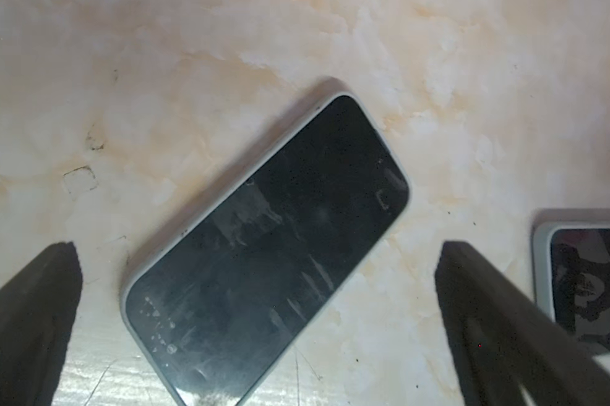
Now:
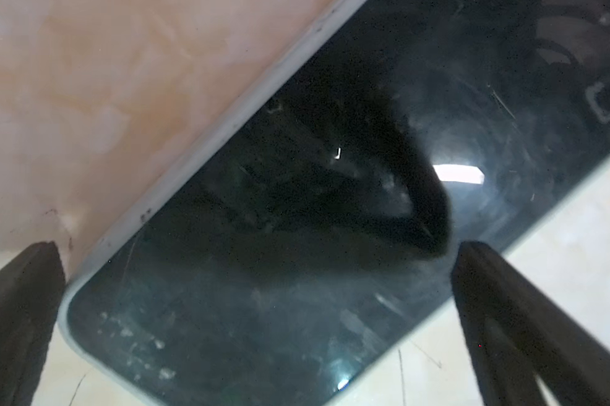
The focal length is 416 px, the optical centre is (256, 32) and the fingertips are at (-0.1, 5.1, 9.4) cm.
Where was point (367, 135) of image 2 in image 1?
[287, 202]
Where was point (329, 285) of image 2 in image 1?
[266, 291]
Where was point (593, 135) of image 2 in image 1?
[381, 216]
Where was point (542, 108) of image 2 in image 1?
[359, 199]
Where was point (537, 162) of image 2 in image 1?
[358, 227]
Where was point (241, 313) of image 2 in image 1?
[219, 306]
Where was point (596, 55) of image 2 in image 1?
[378, 177]
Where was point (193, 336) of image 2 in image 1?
[192, 320]
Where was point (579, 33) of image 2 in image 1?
[371, 166]
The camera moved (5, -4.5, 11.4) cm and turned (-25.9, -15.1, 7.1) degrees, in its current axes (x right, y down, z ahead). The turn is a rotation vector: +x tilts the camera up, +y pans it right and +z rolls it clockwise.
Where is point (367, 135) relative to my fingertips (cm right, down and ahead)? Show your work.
In image 1: (287, 202)
Lens distortion: small, but non-square pixels can throw off triangulation
Depth by eye ≈ 9.6 cm
Right of the camera ≈ 2.6 cm
Down from the camera ≈ 2.2 cm
Offset = (right, down, depth) − fingertips = (2.6, 2.2, 9.6) − (-0.1, 5.1, 9.4) = (2.7, -2.9, 0.2) cm
Between the fingers? no
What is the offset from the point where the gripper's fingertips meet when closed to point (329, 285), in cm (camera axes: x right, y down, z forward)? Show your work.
In image 1: (266, 291)
Lens distortion: small
With the camera's turn undone = (266, 291) rotated by (25.9, 15.1, -7.1) degrees = (389, 72)
Disparity in y = 72 − 285 = -213 px
Pixels from centre = 72 − 32 = 40 px
Depth = (focal length × move down − pixels from centre × move ahead) / disparity = (416 × (-4.5) − 40 × 11.4) / (-213) = (-1872 − 456) / (-213) = -2328 / (-213) = 10.9 cm
Right of the camera ≈ 1.9 cm
Down from the camera ≈ 6.2 cm
Offset = (right, down, depth) − fingertips = (1.9, 6.2, 10.9) − (-0.1, 5.1, 9.4) = (2.0, 1.1, 1.5) cm
Between the fingers? maybe
